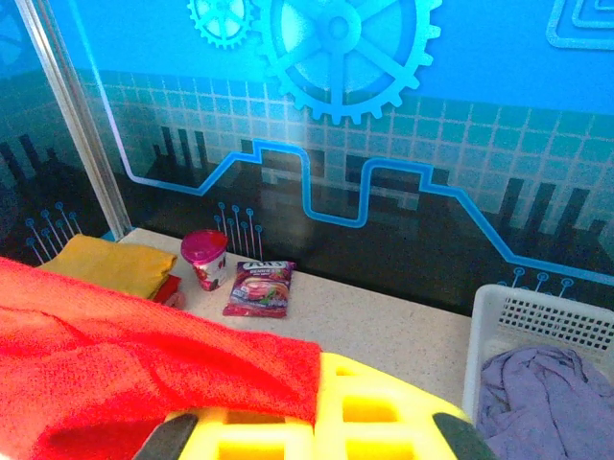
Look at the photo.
Question: Check which of the yellow t-shirt at (110, 264) and the white basket at (480, 326) is farther from the camera.
Answer: The yellow t-shirt

Question: Check which of the lilac t-shirt at (537, 388) and point (455, 246) is farther from the camera.
Answer: Point (455, 246)

Question: Check which of point (577, 328) and point (202, 330) is farther from the camera.
Answer: Point (577, 328)

Question: Check which of point (438, 207) and point (154, 352) is farther from the camera.
Answer: Point (438, 207)

Question: Estimate how far the lilac t-shirt at (537, 388) lies from the white basket at (480, 326) in the physical scene.
Answer: 12.4 cm

